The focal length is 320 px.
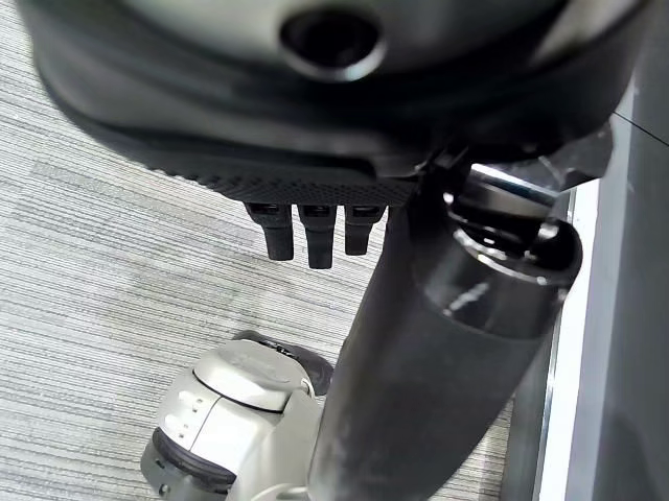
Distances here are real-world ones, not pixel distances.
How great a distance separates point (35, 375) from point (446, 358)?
0.67 m

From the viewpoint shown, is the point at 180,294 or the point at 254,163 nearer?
the point at 254,163

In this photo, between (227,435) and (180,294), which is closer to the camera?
(227,435)

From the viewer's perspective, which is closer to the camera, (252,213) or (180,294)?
(252,213)

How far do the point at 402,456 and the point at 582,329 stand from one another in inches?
24.87

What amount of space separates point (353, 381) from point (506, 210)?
0.06 metres

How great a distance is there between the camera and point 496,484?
63.0 cm

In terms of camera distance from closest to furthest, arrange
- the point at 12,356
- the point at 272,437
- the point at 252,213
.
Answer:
the point at 252,213 → the point at 272,437 → the point at 12,356

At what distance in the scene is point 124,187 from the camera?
53.6 cm

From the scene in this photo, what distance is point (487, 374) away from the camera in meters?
0.07

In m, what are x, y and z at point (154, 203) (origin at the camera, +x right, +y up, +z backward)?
(-0.338, 0.105, -0.545)

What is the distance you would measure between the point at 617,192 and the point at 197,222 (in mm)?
808

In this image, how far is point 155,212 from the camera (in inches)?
21.40

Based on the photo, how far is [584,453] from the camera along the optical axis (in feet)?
1.78

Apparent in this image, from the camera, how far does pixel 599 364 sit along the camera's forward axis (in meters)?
0.57

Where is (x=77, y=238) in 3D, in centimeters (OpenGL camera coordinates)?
(-44.2, 4.1, -51.1)

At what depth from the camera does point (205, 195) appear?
56.7cm

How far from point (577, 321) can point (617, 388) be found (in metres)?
0.15

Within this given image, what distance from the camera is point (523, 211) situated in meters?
0.06

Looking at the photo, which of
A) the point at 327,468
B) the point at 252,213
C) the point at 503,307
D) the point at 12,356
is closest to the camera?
the point at 503,307

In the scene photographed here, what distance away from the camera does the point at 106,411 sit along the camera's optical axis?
0.50 meters

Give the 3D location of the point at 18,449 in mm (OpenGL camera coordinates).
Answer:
(-503, -280, -463)

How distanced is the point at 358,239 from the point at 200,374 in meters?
0.18
